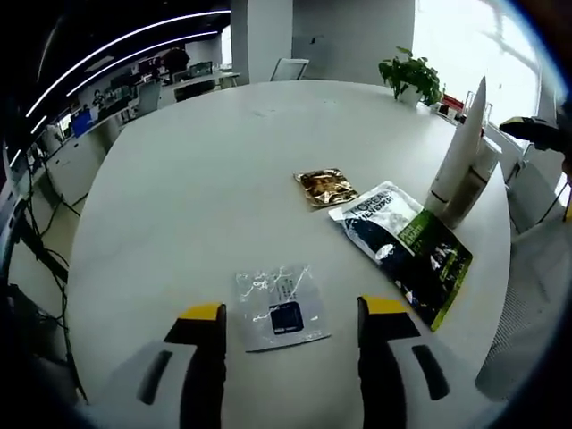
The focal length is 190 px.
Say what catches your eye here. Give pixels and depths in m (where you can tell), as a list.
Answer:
- dark green pouch (407,250): 0.155 m
- gold packet (324,188): 0.218 m
- white table (197,179): 0.230 m
- tall white tube (461,147)
- small clear packet (282,307)

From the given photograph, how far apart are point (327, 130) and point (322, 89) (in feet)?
1.69

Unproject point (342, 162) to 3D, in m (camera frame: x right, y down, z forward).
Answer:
(0.077, -0.075, 0.261)

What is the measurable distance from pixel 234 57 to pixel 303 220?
10.310 feet

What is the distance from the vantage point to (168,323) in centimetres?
10.7

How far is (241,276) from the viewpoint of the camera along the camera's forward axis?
14.3cm

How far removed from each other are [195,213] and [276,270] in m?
0.11

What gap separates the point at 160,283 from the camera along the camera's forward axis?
13.0 centimetres

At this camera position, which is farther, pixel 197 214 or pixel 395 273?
pixel 197 214

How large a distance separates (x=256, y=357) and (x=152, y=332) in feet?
0.29

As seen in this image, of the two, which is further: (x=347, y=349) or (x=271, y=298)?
(x=271, y=298)

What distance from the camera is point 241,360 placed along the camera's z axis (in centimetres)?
9.7

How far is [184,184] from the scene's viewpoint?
0.732ft

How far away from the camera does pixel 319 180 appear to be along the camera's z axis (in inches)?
8.94

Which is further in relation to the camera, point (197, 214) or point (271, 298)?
point (197, 214)

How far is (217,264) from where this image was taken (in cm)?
14.9

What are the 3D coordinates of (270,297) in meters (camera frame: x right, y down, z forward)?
(-0.015, 0.063, 0.132)

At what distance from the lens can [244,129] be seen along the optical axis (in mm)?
343
